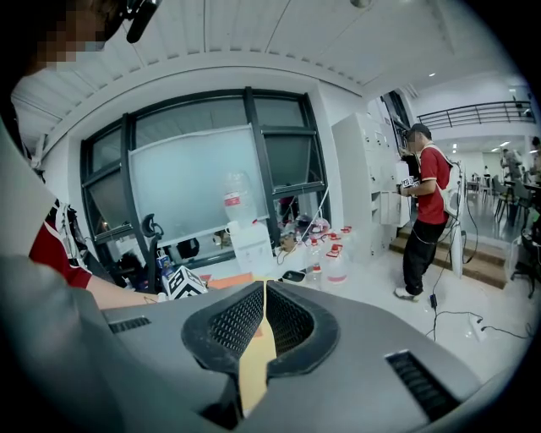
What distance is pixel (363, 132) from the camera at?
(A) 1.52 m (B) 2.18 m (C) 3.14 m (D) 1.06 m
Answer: D
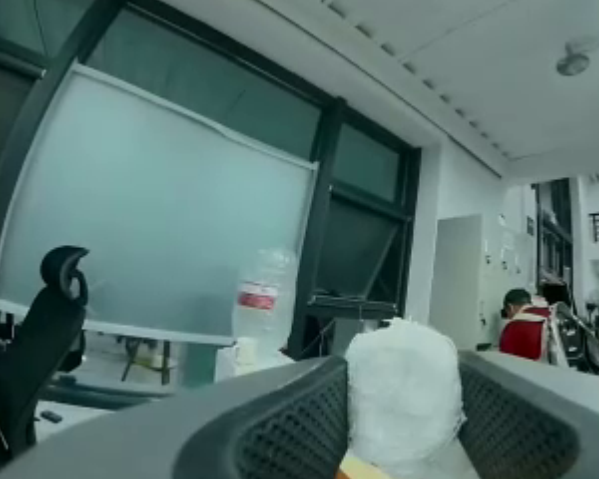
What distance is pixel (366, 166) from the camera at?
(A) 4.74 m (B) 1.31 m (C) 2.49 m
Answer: C
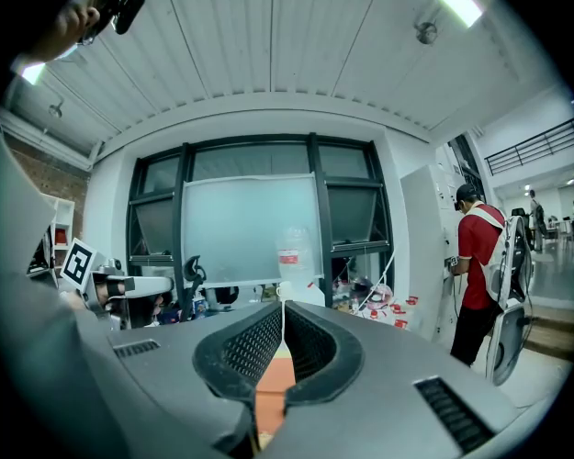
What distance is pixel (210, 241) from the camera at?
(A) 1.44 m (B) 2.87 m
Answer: A
